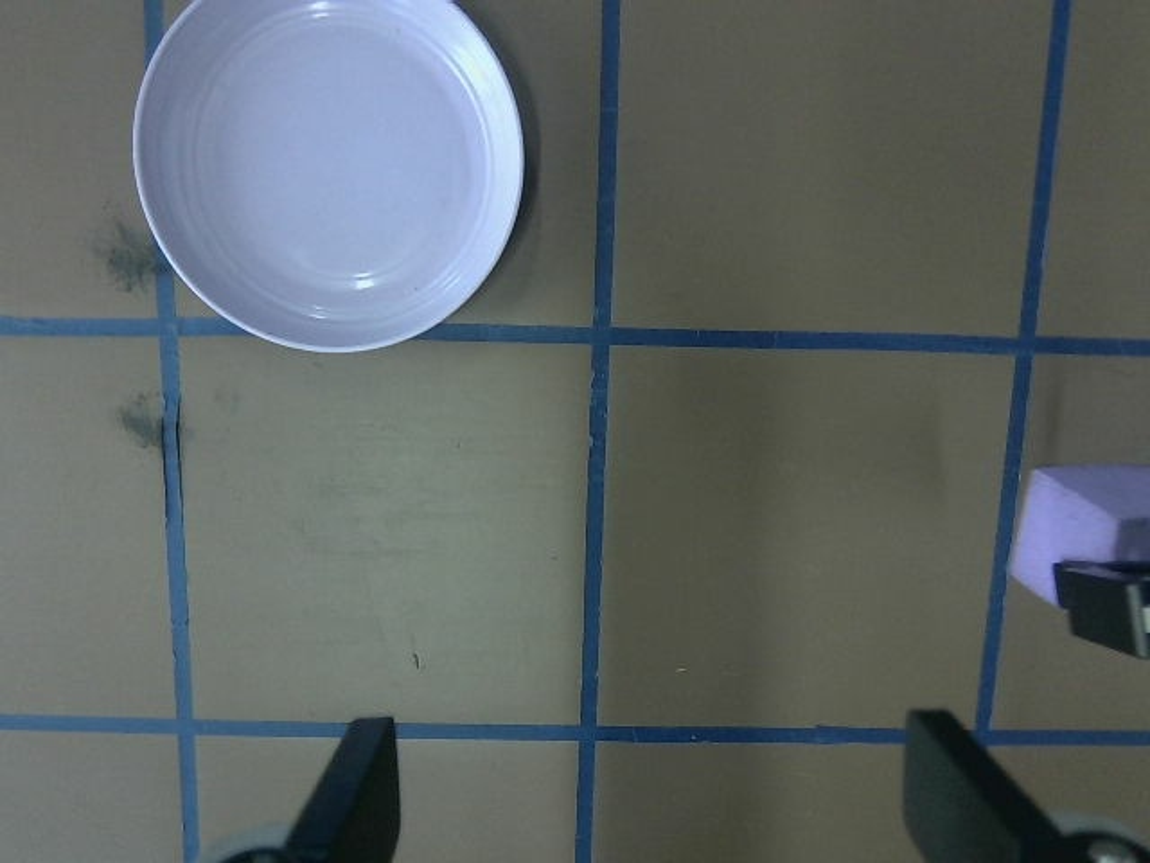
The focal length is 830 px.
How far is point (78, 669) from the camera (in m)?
0.49
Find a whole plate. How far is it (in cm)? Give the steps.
Pixel: (329, 144)
Endpoints: (137, 176), (521, 176)
Span in pixels = 521 - 137 = 384 px
True span ≈ 19.6 cm
Depth = focal length * true span / span in pixels = 830 * 19.6 / 384 = 42.4 cm
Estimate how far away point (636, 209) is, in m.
0.45
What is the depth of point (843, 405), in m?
0.47
